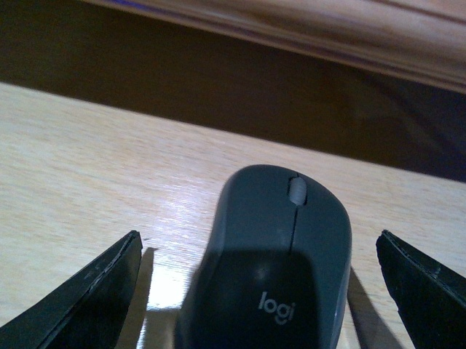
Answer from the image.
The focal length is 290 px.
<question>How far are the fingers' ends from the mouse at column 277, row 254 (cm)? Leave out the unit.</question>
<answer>0.9</answer>
